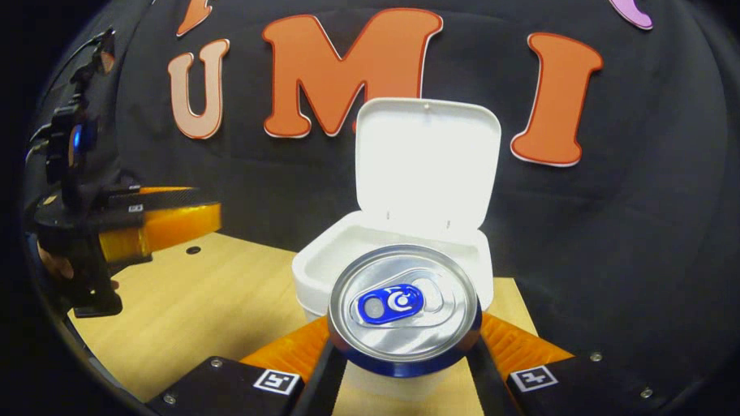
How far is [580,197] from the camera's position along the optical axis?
0.398 meters

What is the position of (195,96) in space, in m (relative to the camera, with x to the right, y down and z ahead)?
(-0.463, -0.317, 0.496)

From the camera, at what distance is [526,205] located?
0.446 metres

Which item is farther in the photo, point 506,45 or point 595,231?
point 595,231

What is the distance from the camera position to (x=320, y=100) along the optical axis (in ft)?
1.417

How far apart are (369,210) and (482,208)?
16.0 centimetres

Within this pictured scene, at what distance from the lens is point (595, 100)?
0.290 meters

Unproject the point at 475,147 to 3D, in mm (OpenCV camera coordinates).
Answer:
(123, -80, 279)

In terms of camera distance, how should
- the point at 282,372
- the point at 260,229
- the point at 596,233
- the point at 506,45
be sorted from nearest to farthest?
the point at 282,372, the point at 506,45, the point at 596,233, the point at 260,229

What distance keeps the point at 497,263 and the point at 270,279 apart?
549 millimetres

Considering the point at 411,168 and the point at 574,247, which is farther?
the point at 574,247

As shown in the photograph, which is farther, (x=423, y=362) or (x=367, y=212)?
(x=367, y=212)

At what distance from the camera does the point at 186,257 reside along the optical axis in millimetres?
611

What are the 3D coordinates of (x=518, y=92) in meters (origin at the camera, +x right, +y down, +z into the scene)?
(0.240, -0.218, 0.338)

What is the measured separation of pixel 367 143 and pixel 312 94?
19.8cm

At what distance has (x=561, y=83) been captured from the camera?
29.8 cm

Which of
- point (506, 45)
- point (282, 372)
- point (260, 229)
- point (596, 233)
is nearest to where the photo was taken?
point (282, 372)

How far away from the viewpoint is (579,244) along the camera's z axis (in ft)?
1.453

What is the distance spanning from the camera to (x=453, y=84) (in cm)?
36.3

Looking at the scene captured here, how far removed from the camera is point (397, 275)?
4.26 inches

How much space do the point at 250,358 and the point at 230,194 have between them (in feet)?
2.155

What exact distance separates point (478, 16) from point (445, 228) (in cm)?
39.8

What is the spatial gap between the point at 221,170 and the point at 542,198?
76.0cm
